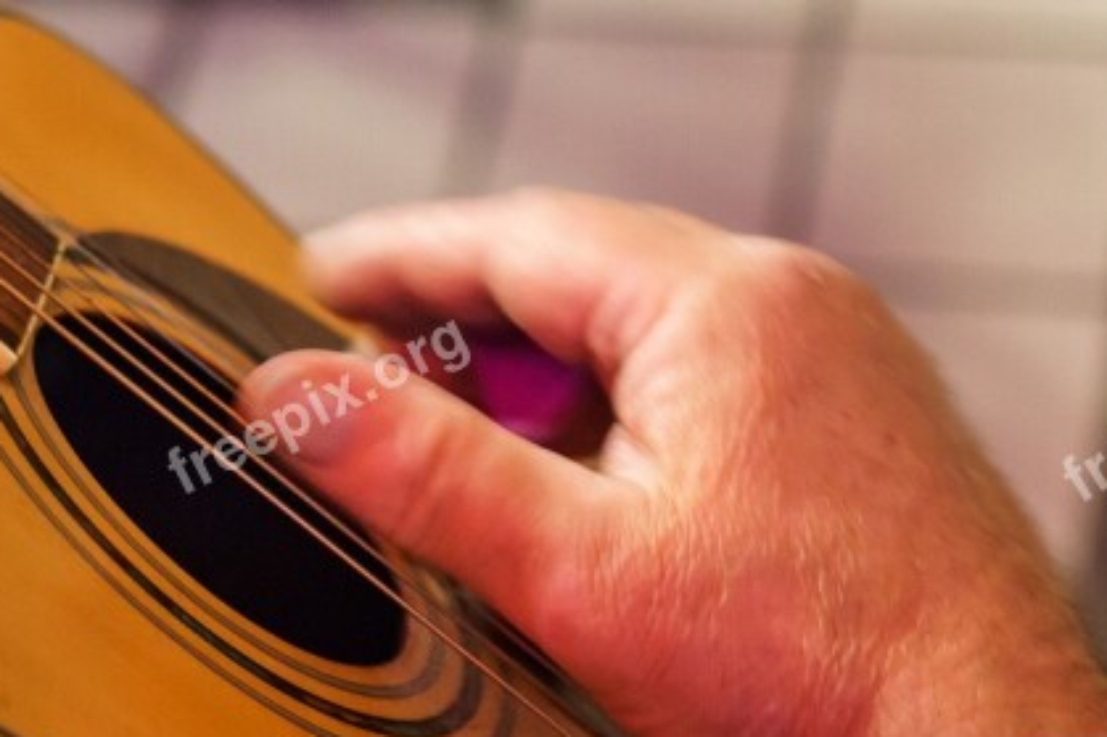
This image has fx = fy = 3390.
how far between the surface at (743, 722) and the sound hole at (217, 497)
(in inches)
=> 4.0 inches
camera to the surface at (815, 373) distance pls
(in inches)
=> 24.2 inches
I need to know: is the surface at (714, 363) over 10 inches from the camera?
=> Yes
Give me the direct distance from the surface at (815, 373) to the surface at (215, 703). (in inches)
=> 5.2 inches
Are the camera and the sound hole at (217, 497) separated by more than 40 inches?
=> No
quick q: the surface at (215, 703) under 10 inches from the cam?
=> No
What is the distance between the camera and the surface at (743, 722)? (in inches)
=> 23.1 inches
